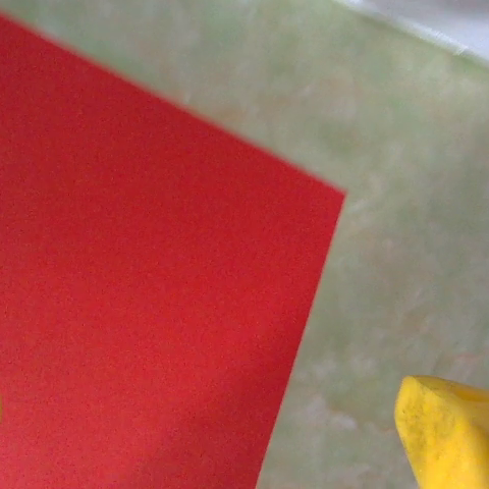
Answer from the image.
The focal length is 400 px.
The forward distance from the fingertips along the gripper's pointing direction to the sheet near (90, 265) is 6.1 centimetres.
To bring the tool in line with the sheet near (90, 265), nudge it left.
